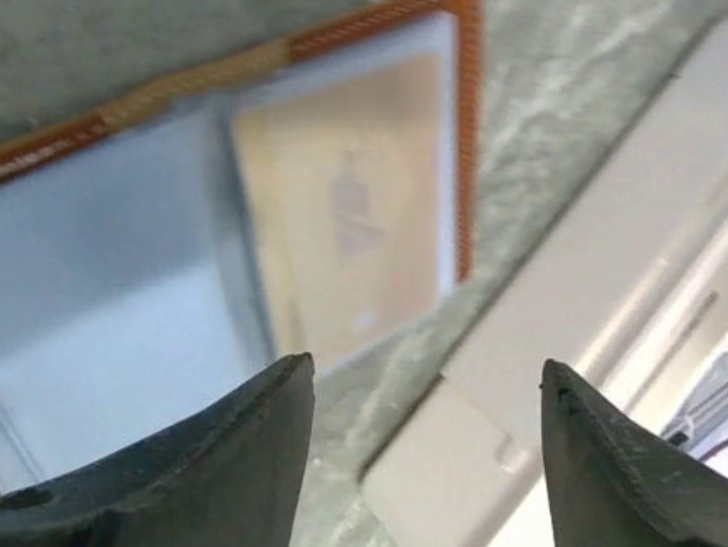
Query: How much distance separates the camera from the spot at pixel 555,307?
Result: The camera is 25.9 centimetres from the spot at pixel 555,307.
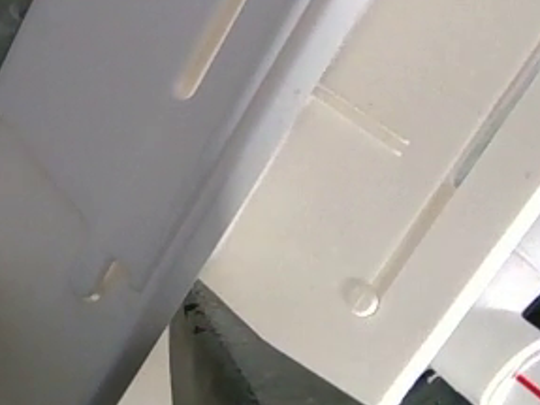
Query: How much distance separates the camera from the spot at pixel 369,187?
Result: The camera is 19.3 centimetres from the spot at pixel 369,187.
